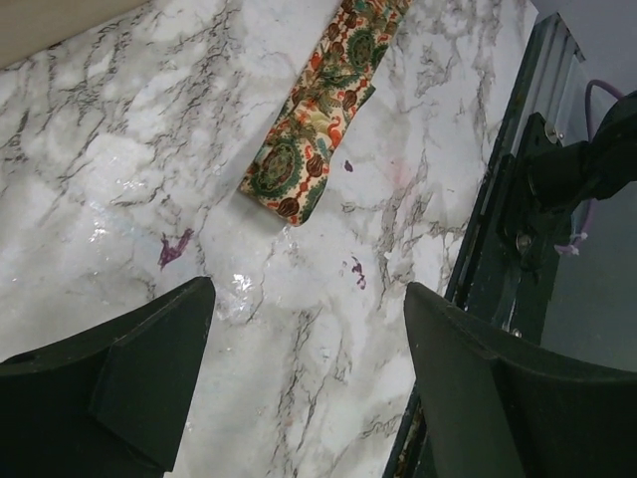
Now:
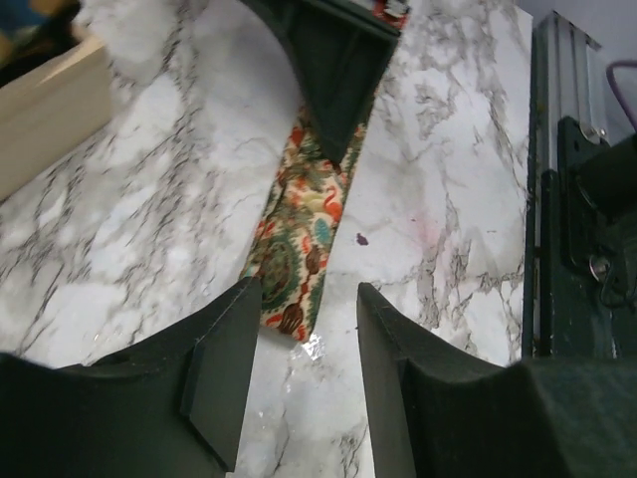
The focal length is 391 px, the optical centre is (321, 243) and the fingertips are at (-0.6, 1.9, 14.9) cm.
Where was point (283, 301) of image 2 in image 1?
[282, 194]
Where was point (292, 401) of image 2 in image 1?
[269, 275]
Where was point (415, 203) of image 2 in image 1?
[397, 149]
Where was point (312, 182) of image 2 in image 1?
[321, 106]
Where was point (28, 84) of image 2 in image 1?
out of view
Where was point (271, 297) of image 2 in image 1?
[271, 188]
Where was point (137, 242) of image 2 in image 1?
[168, 115]
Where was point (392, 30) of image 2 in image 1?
out of view
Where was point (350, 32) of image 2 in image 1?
out of view
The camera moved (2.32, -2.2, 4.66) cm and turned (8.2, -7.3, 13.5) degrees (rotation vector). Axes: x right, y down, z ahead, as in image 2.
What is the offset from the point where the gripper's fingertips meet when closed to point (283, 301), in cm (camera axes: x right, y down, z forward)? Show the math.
In image 1: (282, 194)
Lens distortion: small
With the camera's turn undone = (282, 194) rotated by (-8.2, 7.3, -13.5) degrees = (328, 254)
Disparity in y = 254 − 301 = -47 px
Pixels from centre = 254 − 243 = 11 px
Depth = (focal length × move down − pixels from centre × move ahead) / disparity = (391 × (-2.2) − 11 × 4.66) / (-47) = (-860.2 − 51.26) / (-47) = -911.46 / (-47) = 19.4 cm
Right of the camera = (x − centre x) × depth / focal length = (283 − 321) × 19.4 / 391 = -1.9 cm
Down from the camera = (y − centre y) × depth / focal length = (301 − 243) × 19.4 / 391 = 2.9 cm
From the fingertips = (right, down, depth) − fingertips = (-1.9, 2.9, 19.4) − (-0.6, 1.9, 14.9) = (-1.3, 1.0, 4.5) cm
Between the fingers? no
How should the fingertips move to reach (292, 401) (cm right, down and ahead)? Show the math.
In image 1: (269, 275)
Lens distortion: small
With the camera's turn undone = (269, 275) rotated by (-8.2, 7.3, -13.5) degrees = (334, 337)
Disparity in y = 337 − 401 = -64 px
Pixels from centre = 337 − 243 = 94 px
Depth = (focal length × move down − pixels from centre × move ahead) / disparity = (391 × (-2.2) − 94 × 4.66) / (-64) = (-860.2 − 438.04) / (-64) = -1298.24 / (-64) = 20.3 cm
Right of the camera = (x − centre x) × depth / focal length = (292 − 321) × 20.3 / 391 = -1.5 cm
Down from the camera = (y − centre y) × depth / focal length = (401 − 243) × 20.3 / 391 = 8.2 cm
From the fingertips = (right, down, depth) − fingertips = (-1.5, 8.2, 20.3) − (-0.6, 1.9, 14.9) = (-0.9, 6.3, 5.4) cm
Between the fingers? no
